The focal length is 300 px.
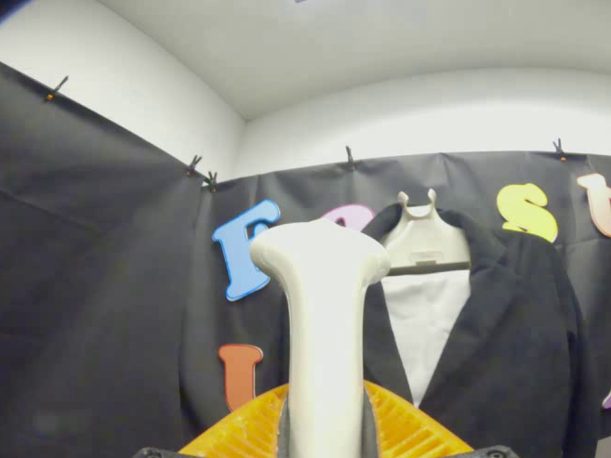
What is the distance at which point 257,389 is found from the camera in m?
0.662

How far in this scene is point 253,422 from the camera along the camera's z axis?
8.8 cm

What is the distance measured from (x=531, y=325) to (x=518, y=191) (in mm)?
710

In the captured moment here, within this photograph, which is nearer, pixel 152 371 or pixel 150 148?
pixel 152 371

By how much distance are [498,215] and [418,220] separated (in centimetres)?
53.0

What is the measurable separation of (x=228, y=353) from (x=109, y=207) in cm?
60.7

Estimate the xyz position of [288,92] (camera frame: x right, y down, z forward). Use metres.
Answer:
(-0.144, -1.166, 1.998)

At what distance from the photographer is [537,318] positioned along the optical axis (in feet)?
0.845

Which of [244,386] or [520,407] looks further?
[244,386]

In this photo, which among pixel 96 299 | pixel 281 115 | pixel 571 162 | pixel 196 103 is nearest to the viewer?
pixel 96 299

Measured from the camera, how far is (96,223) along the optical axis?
70.3 centimetres

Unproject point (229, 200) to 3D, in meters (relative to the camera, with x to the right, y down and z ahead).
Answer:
(-0.288, -0.129, 1.107)

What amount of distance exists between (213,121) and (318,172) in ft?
4.134

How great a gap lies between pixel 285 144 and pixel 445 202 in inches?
49.07

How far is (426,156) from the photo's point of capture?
97.9 centimetres

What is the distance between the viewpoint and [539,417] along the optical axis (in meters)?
0.180

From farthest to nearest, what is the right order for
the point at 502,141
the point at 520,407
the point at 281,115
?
the point at 281,115
the point at 502,141
the point at 520,407

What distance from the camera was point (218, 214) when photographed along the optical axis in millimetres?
1079

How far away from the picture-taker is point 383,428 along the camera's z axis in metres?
0.082

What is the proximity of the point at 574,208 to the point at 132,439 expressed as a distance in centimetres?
151.9

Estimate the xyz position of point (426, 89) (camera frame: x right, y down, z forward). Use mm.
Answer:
(716, -1032, 1570)

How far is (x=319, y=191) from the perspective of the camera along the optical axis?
41.15 inches

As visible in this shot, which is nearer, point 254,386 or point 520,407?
point 520,407
